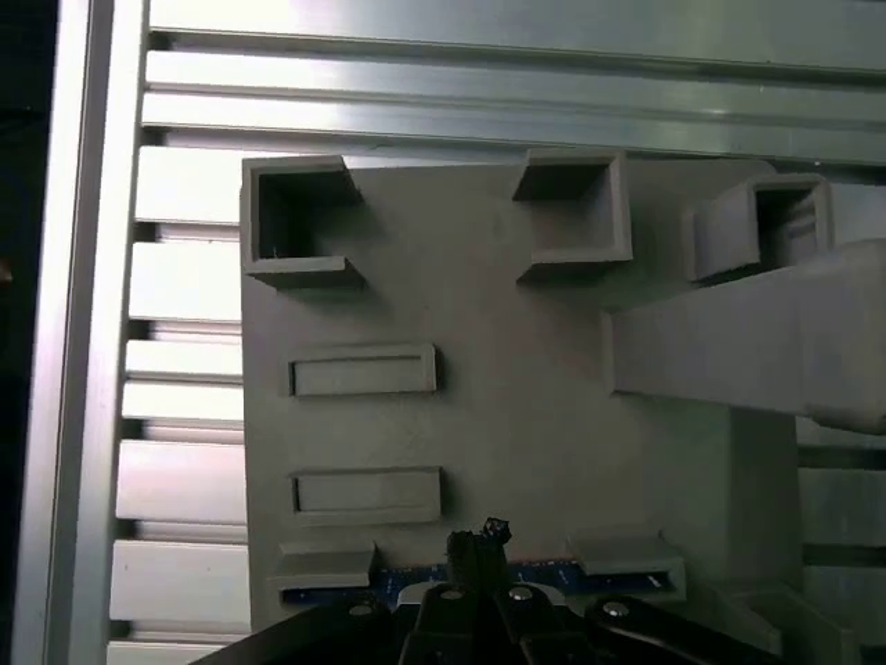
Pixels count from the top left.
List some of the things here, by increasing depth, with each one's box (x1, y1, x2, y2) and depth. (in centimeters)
1. blue circuit board: [282, 560, 670, 607], 19.5 cm
2. gray plastic fixture board: [241, 151, 886, 629], 21.5 cm

